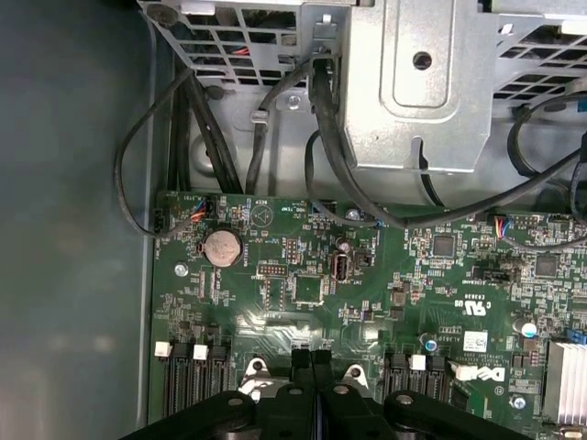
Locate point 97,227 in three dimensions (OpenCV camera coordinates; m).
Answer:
(-0.082, 0.002, 0.153)

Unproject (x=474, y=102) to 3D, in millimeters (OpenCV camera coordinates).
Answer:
(60, -40, 119)

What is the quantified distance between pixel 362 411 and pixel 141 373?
151 millimetres

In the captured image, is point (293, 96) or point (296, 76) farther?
point (293, 96)

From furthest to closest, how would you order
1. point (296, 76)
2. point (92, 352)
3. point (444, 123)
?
point (296, 76) > point (92, 352) > point (444, 123)

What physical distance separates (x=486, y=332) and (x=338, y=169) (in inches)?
5.50

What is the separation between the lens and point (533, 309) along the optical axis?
0.202 m

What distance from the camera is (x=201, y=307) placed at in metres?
0.207

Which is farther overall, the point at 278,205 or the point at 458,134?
the point at 278,205

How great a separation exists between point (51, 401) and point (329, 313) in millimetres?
132

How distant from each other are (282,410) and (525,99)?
20.6 cm

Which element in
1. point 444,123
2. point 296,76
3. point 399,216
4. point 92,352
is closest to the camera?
point 444,123

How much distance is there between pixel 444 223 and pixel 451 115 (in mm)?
88

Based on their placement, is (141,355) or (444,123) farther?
(141,355)

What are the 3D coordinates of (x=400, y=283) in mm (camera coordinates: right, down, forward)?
(61, 33, 204)

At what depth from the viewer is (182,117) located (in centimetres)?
21.5

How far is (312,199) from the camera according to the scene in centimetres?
19.7

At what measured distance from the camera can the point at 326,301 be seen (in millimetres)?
205

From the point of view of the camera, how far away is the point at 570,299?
20.1 cm

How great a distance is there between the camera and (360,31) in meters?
0.119

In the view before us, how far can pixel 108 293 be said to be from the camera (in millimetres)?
165

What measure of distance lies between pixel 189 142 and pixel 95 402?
143 millimetres

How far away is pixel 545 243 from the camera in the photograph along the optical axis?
201 mm
